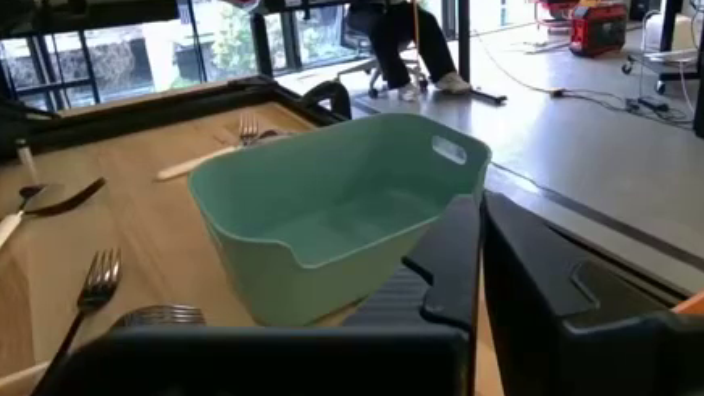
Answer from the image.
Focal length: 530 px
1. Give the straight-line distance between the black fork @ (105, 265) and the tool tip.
approximately 414 mm
